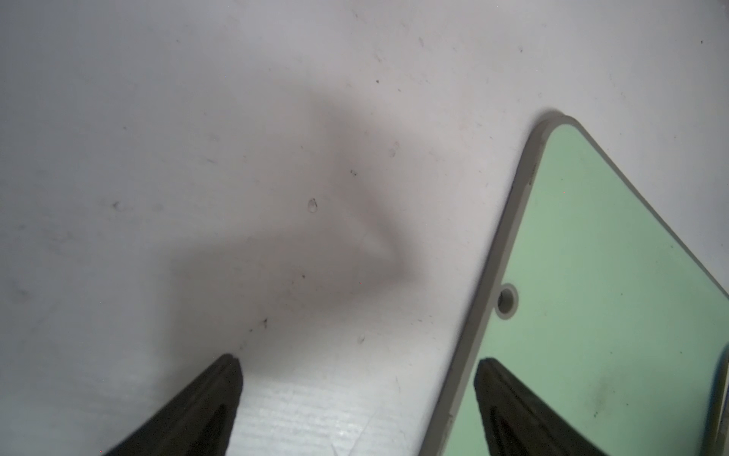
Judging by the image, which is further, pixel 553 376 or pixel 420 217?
pixel 553 376

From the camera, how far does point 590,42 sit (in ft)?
0.571

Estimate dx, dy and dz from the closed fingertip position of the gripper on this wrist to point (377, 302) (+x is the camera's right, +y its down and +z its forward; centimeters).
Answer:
(0.7, -1.7, 2.0)

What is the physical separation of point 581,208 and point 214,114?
0.209 m

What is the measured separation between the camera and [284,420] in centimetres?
10.1

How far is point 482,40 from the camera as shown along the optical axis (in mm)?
137

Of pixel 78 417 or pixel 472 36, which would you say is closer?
pixel 78 417

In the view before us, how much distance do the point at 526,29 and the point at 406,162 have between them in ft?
0.378

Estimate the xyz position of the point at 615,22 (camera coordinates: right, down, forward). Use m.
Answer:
(0.186, -0.137, 0.185)

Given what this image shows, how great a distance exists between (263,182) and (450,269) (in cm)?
9.6

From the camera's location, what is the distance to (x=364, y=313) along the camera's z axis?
0.113 metres

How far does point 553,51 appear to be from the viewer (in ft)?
0.522

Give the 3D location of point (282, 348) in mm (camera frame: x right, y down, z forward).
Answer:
(-31, 46, 100)

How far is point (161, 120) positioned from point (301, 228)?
0.058 meters

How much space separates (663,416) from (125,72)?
1.303 feet

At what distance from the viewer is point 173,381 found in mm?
87

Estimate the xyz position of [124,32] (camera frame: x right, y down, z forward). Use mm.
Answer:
(-77, -58, 82)

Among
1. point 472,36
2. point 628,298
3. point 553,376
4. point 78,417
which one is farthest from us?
point 628,298

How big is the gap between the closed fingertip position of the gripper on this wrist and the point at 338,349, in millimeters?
17

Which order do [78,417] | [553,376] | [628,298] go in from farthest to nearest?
[628,298]
[553,376]
[78,417]

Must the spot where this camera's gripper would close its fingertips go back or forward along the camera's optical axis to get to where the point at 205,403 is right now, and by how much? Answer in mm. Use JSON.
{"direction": "back", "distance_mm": 21}

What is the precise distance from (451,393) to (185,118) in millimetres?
160

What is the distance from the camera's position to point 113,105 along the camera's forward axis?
3.20 inches

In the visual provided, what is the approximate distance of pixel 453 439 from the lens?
12.6 centimetres

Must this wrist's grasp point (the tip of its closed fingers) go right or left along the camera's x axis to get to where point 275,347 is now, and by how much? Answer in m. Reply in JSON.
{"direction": "left", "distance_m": 0.034}

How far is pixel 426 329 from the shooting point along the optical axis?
0.125m

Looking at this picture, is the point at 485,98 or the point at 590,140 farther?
the point at 590,140
